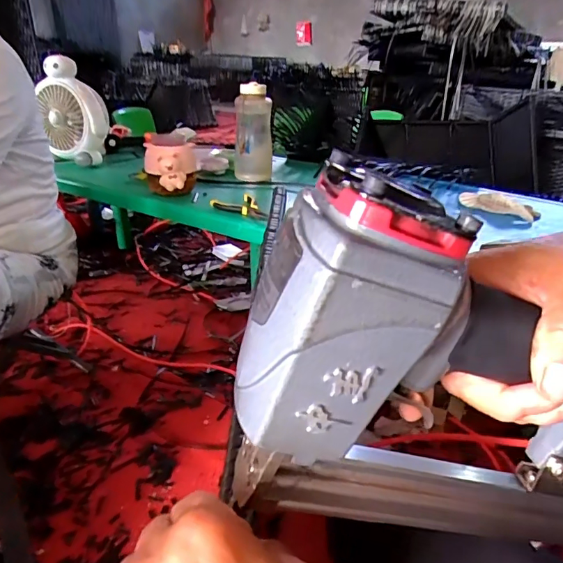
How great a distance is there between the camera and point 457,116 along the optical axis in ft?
7.75

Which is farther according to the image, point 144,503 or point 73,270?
point 73,270

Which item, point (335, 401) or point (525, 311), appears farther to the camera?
point (525, 311)

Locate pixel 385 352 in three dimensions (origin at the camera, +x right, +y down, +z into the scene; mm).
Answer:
(35, 24, 153)

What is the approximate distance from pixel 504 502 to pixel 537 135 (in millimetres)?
2238

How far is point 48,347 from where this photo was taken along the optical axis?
132.3cm

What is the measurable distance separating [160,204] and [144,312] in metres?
0.72

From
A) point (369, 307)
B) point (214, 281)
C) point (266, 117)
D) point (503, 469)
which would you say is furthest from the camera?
point (214, 281)

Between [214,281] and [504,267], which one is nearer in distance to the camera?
[504,267]

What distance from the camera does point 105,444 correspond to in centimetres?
106.9

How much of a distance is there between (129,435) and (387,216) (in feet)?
3.67

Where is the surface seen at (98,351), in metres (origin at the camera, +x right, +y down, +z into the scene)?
(-0.571, 0.219, 1.430)

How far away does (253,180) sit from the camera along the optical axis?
1337 millimetres

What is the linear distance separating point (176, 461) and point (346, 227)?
3.359 ft

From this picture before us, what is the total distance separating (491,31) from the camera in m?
2.19

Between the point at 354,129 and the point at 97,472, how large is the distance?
1.36m

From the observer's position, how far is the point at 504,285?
19.9 centimetres

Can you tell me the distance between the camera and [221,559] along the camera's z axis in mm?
152

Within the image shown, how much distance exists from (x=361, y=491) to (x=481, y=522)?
0.07m

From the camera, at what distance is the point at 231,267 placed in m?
2.03

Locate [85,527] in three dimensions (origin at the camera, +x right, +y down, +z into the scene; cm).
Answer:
(-38.2, 48.0, 89.3)

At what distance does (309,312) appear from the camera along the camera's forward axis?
14.0 centimetres

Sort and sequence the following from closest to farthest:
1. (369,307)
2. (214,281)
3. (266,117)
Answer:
(369,307) < (266,117) < (214,281)
